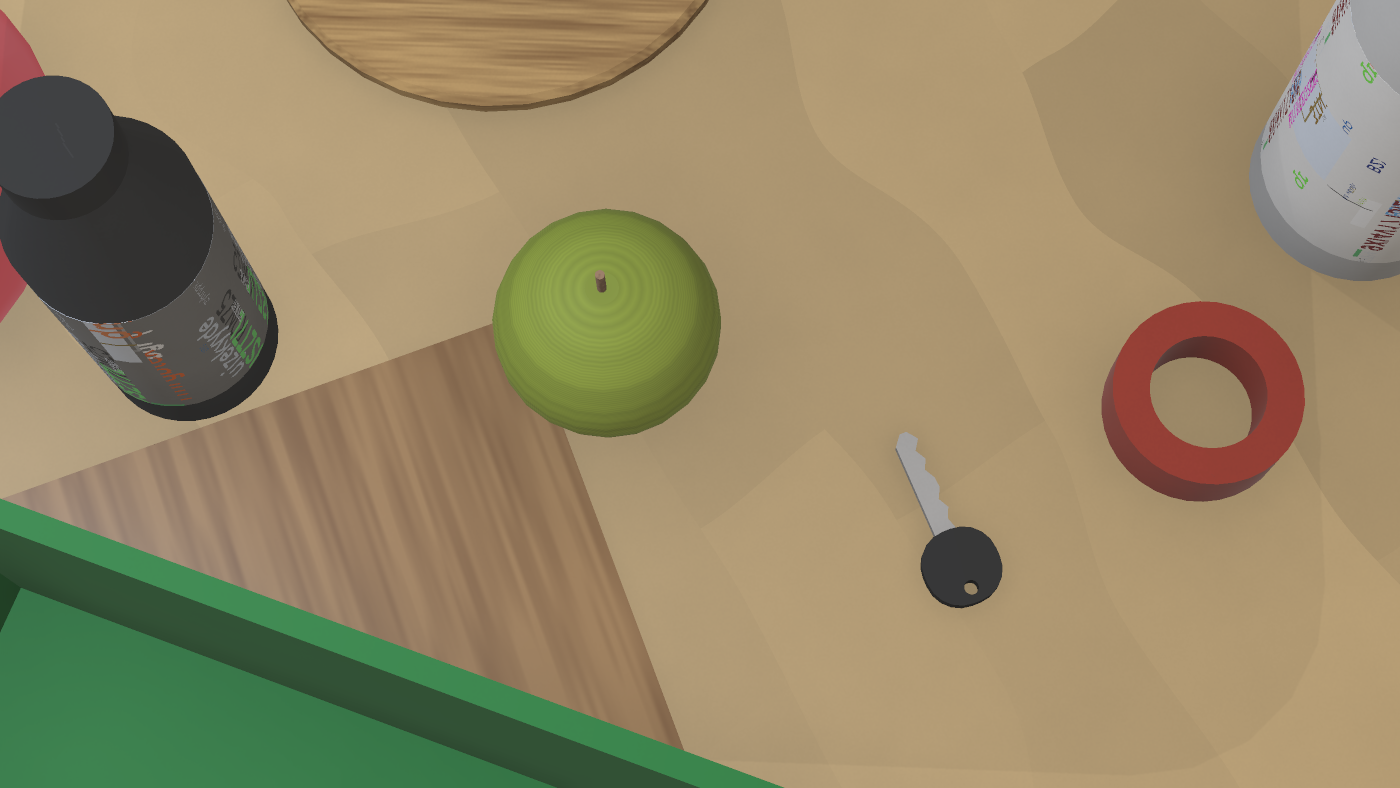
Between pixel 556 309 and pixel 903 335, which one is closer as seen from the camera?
pixel 556 309

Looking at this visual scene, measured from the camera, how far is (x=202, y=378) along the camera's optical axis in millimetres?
601

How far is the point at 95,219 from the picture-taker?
515 millimetres

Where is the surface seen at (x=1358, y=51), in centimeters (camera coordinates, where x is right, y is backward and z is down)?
(16.0, -54.2, -8.3)

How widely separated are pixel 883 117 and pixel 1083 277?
2.96 inches

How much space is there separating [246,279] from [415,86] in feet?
0.30

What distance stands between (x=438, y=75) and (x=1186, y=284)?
0.22m

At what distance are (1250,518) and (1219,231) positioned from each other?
8.5 cm

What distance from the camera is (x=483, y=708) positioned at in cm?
48.6

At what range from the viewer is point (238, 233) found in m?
0.65

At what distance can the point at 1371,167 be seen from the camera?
57.2 cm

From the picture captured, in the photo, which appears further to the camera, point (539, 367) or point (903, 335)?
point (903, 335)

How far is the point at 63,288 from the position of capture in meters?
0.53

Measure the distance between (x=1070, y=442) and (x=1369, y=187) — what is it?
4.21 inches

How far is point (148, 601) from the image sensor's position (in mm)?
528

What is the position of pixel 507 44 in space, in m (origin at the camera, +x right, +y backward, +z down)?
(-0.056, -0.654, -0.102)

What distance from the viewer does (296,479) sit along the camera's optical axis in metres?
0.62

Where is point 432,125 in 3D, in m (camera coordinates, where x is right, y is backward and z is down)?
(-0.078, -0.656, -0.079)

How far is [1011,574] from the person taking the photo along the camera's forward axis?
2.017ft

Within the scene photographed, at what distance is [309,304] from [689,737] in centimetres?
16.5
